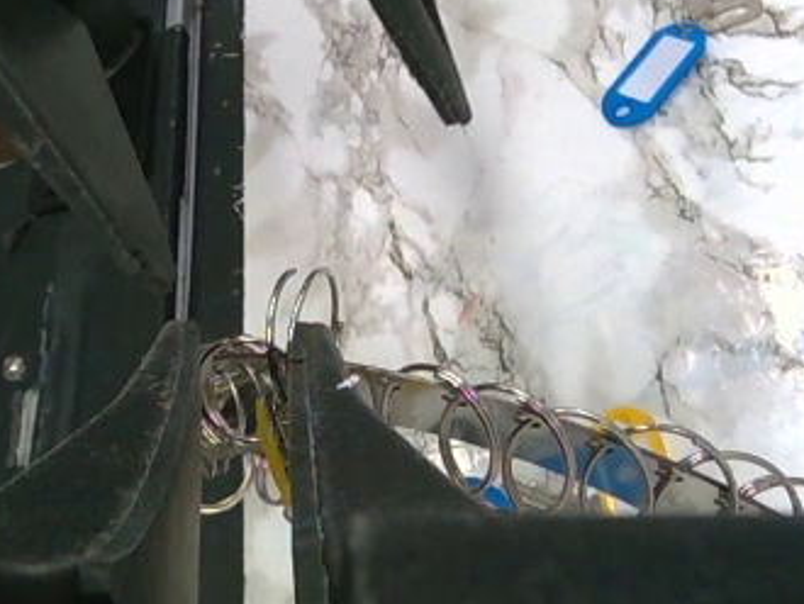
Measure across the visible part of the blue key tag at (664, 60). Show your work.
True size: about 5.0 cm
Endpoints: (612, 125), (694, 25)
Apparent size = sqrt((694 - 612)^2 + (125 - 25)^2) = 129 px
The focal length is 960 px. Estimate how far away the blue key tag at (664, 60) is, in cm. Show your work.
Depth = focal length * true size / apparent size = 960 * 5.0 / 129 = 37.2 cm
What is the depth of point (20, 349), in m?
0.434
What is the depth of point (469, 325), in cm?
33.6
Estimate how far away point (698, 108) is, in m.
0.342
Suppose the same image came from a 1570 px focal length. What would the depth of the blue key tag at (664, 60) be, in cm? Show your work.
Depth = focal length * true size / apparent size = 1570 * 5.0 / 129 = 60.9 cm
